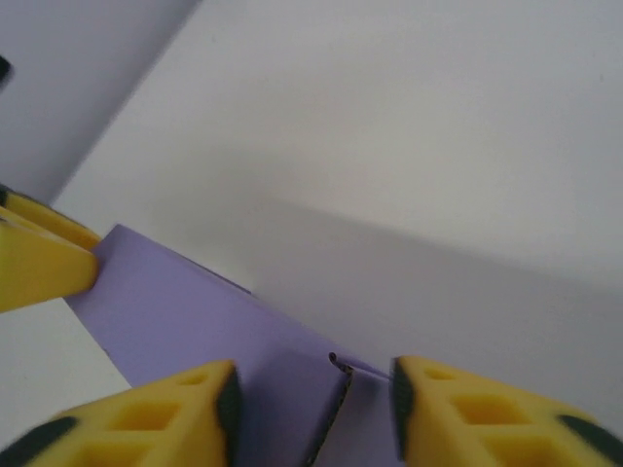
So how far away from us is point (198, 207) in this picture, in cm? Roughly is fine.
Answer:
34
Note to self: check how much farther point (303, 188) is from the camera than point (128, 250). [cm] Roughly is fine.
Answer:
12
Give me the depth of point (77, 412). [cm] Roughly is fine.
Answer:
7
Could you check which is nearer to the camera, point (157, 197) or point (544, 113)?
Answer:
point (544, 113)
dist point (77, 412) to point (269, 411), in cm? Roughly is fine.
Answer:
4
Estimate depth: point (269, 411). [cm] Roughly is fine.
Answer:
9
